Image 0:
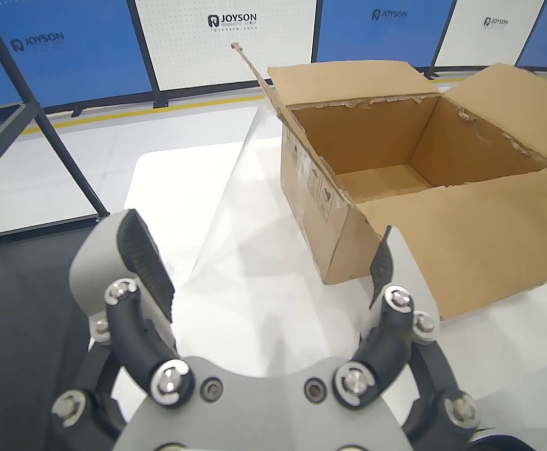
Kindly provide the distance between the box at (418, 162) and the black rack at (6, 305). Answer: roughly 1.01 m
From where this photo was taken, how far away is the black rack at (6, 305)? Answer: The depth is 0.53 m.
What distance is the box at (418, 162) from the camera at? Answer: I'd say 0.53 m.
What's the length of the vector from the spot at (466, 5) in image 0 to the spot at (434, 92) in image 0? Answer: I get 3.39 m.
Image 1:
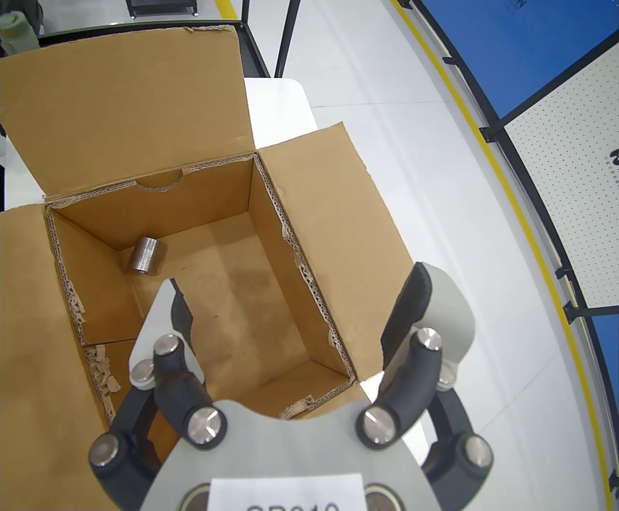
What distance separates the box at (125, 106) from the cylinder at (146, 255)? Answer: That's roughly 0.21 m.
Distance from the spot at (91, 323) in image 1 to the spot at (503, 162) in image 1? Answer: roughly 2.61 m
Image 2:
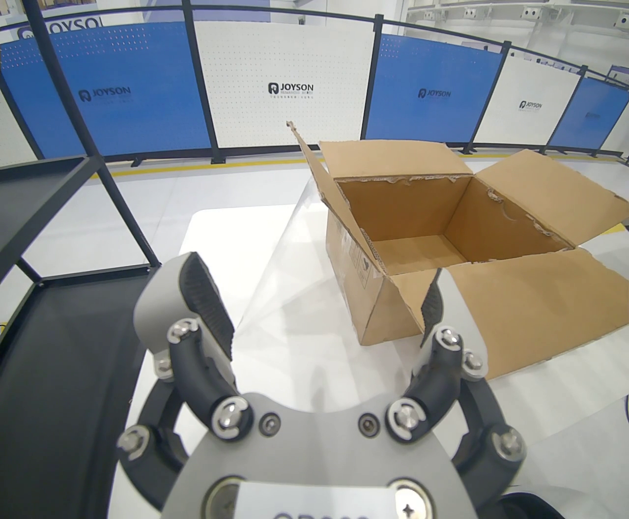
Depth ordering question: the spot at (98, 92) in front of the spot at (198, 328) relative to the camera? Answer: no
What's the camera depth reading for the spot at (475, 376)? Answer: Depth: 0.08 m.
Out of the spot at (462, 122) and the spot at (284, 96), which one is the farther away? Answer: It's the spot at (462, 122).
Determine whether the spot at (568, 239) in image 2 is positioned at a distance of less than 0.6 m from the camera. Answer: yes
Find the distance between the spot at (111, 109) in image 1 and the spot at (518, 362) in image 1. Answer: Around 2.05 m.
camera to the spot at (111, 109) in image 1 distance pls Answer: Roughly 0.20 m.
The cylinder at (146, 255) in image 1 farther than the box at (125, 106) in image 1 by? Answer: 0.14 m farther.
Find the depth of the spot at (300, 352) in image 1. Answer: Maybe 0.39 m.
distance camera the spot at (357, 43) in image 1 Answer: Roughly 1.69 m from the viewpoint.
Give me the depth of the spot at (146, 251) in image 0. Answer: About 0.10 m.
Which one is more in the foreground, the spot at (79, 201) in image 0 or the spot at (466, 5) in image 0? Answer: I'd say the spot at (79, 201) in image 0.
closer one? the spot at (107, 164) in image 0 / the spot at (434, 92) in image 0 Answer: The spot at (434, 92) in image 0 is nearer the lens.
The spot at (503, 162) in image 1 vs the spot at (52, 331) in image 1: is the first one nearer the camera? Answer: no
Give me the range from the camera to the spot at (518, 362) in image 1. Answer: The camera is 1.34 m from the spot at (518, 362) in image 1.
